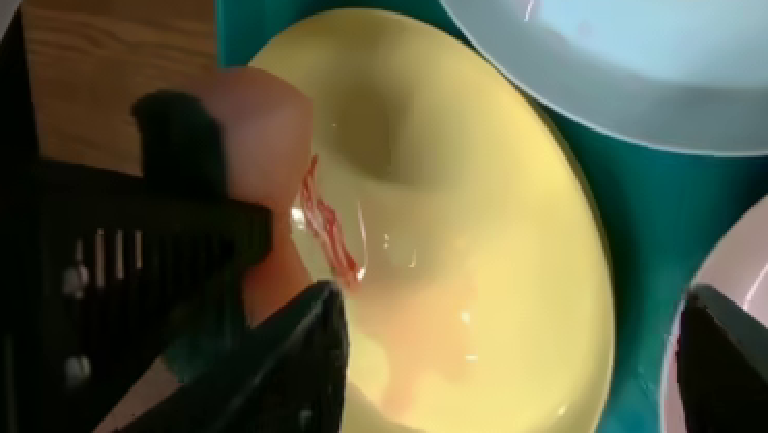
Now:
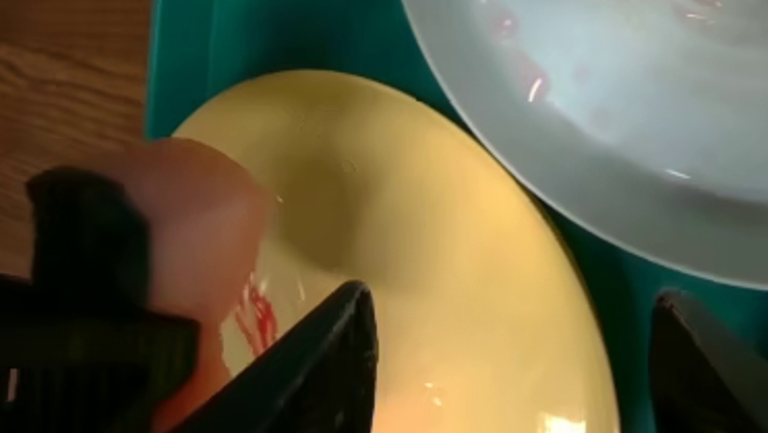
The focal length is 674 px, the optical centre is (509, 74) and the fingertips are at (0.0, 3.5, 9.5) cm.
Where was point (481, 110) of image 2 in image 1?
[483, 30]
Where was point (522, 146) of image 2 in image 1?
[522, 58]
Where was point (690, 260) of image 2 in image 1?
[671, 140]
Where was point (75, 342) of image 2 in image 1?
[176, 216]
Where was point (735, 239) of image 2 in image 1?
[700, 119]
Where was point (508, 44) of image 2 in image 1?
out of view
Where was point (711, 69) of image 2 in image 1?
out of view
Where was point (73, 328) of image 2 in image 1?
[173, 206]
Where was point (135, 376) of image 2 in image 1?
[224, 244]
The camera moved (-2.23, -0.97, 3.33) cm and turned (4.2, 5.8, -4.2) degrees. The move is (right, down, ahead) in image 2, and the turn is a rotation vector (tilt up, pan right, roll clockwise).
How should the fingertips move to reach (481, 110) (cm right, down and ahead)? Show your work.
In image 1: (483, 30)
Lens distortion: small
Without the rotation = (483, 30) rotated by (-4.2, -5.8, 4.2) degrees = (416, 75)
Disparity in x = 416 − 481 = -65 px
Pixels from centre = 416 − 509 = -93 px
Depth = (focal length × move right − pixels from centre × move ahead) ÷ disparity = (674 × (-2.23) − (-93) × 3.33) ÷ (-65) = (-1503.02 − (-309.69)) ÷ (-65) = -1193.33 ÷ (-65) = 18.4 cm
Right of the camera = (x − centre x) × depth ÷ focal length = (481 − 509) × 18.4 ÷ 674 = -0.8 cm
Down from the camera = (y − centre y) × depth ÷ focal length = (110 − 74) × 18.4 ÷ 674 = 1.0 cm
Offset = (right, down, depth) − fingertips = (-0.8, 1.0, 18.4) − (0.0, 3.5, 9.5) = (-0.8, -2.5, 8.9) cm
Is that point where the fingertips would close? no
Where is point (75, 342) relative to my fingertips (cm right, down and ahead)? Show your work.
In image 1: (176, 216)
Lens distortion: small
Without the rotation = (176, 216) rotated by (-4.2, -5.8, 4.2) degrees = (67, 249)
Disparity in y = 249 − 342 = -93 px
Pixels from centre = 249 − 74 = 175 px
Depth = (focal length × move down − pixels from centre × move ahead) ÷ disparity = (674 × (-0.97) − 175 × 3.33) ÷ (-93) = (-653.78 − 582.75) ÷ (-93) = -1236.53 ÷ (-93) = 13.3 cm
Right of the camera ≈ -8.7 cm
Down from the camera ≈ 5.4 cm
Offset = (right, down, depth) − fingertips = (-8.7, 5.4, 13.3) − (0.0, 3.5, 9.5) = (-8.7, 1.9, 3.8) cm
Is that point where the fingertips would close? no
